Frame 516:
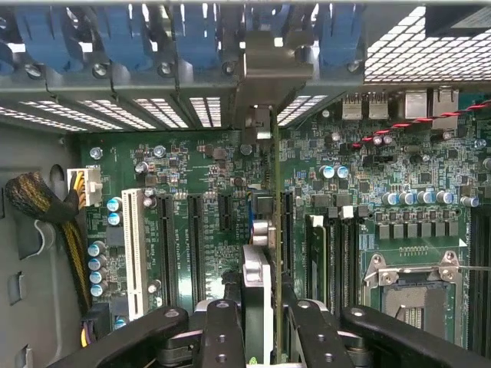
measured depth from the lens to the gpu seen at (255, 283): 12.2 cm
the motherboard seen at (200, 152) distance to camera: 20.7 cm
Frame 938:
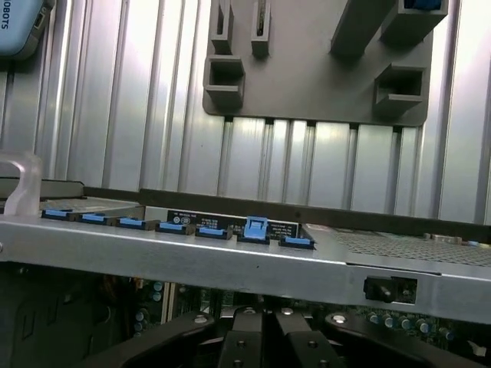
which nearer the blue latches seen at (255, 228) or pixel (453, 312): pixel (453, 312)
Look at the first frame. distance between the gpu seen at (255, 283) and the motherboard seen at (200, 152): 11.1 cm
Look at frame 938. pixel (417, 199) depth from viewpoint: 27.6 cm
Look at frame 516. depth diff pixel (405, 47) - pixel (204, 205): -8.7 cm
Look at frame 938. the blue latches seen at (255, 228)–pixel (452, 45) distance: 27.0 cm
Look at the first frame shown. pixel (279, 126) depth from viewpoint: 20.3 cm
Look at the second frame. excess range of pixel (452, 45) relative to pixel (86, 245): 15.0 cm
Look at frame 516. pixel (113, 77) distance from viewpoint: 9.5 cm
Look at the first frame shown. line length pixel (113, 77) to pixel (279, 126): 12.6 cm
